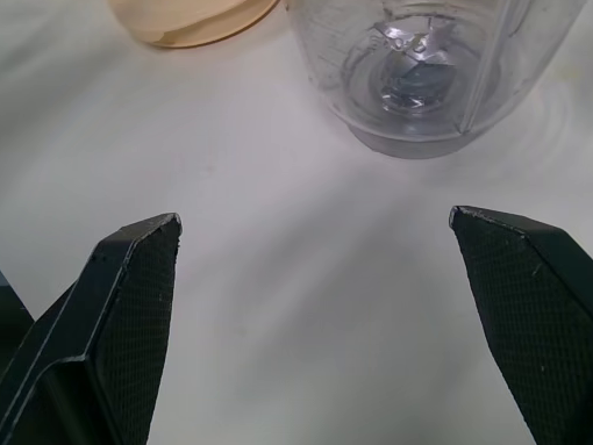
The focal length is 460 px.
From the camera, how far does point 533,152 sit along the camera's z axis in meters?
0.20

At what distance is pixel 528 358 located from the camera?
77mm

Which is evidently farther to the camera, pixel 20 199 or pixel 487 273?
pixel 20 199

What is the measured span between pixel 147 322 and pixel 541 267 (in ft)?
0.21

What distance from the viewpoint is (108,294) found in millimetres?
64

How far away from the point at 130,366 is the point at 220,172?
16.2 centimetres

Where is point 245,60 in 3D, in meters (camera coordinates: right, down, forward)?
(-0.030, -0.096, 0.267)

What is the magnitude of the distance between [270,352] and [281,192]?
7.4 centimetres

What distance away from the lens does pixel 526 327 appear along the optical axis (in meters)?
0.08

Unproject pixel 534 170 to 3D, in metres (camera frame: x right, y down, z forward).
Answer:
(0.101, -0.022, 0.200)

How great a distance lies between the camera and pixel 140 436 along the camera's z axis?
7.0 cm

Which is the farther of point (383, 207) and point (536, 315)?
point (383, 207)

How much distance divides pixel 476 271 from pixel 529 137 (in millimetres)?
141

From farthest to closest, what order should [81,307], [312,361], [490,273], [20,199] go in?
[20,199]
[312,361]
[490,273]
[81,307]

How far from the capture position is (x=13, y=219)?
0.23 meters

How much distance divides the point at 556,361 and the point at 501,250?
21 mm

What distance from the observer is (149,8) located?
276 mm

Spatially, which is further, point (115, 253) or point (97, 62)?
point (97, 62)

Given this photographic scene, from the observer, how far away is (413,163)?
0.21 metres

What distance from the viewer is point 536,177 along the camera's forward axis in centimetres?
19.8

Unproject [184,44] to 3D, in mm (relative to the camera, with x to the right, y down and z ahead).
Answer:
(-70, -112, 279)

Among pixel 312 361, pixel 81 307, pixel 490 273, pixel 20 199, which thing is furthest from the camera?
pixel 20 199

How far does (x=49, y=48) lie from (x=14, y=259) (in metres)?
0.17
